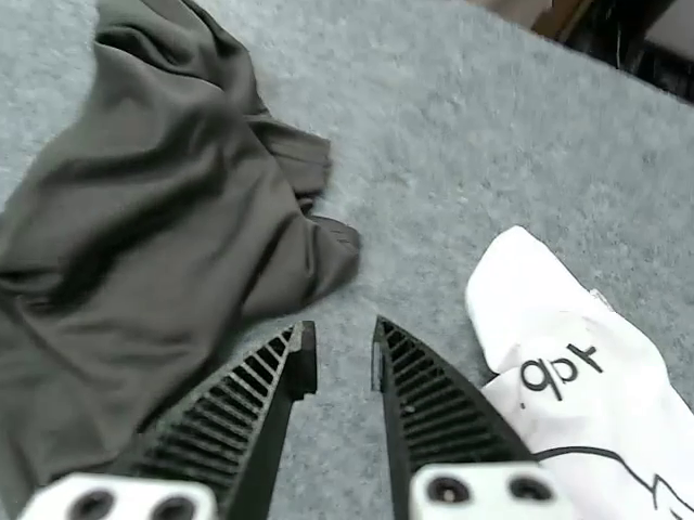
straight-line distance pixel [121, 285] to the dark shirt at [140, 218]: 35 millimeters
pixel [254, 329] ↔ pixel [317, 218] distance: 69 millimeters
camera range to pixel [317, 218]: 271 millimeters
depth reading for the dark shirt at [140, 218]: 251 millimeters
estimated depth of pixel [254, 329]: 247 millimeters
